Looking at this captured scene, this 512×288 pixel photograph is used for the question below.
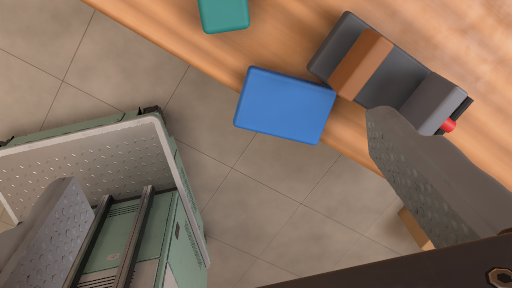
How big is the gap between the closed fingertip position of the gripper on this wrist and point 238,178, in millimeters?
1338

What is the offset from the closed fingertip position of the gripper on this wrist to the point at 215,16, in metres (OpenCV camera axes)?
(-0.037, -0.162, 0.323)

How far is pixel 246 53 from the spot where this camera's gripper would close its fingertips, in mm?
402

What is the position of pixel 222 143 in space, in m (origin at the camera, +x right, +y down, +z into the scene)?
(-0.120, -0.002, 1.413)

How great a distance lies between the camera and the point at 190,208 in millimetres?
1338

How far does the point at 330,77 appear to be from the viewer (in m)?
0.50

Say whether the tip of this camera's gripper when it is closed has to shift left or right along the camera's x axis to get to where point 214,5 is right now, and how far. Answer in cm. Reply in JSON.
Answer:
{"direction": "left", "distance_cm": 3.8}

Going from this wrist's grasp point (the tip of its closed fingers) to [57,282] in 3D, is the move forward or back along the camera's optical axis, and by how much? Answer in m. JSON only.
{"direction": "back", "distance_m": 0.031}

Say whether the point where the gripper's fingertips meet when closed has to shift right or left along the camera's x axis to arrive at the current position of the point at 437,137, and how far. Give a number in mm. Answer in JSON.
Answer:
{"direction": "right", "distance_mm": 66}

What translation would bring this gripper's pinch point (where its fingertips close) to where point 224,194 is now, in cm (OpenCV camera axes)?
(-10.9, 18.6, 135.9)

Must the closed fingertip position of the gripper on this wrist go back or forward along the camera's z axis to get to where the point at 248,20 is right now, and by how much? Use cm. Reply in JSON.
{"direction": "forward", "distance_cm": 33.0}

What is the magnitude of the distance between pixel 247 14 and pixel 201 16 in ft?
0.18

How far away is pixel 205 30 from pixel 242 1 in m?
0.06

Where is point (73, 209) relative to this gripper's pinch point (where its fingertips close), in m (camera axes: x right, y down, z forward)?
(-0.053, 0.015, -0.012)

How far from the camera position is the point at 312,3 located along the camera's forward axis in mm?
510

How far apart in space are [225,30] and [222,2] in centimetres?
3.3

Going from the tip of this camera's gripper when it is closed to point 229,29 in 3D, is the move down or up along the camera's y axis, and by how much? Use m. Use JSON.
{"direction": "up", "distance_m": 0.149}

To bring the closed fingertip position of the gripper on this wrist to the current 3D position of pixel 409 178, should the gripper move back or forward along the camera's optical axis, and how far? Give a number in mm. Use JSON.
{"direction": "back", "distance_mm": 38}

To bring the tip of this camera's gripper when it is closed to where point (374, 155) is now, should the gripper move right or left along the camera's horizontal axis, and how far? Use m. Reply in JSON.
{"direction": "right", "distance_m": 0.055}

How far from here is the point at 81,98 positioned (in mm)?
1300
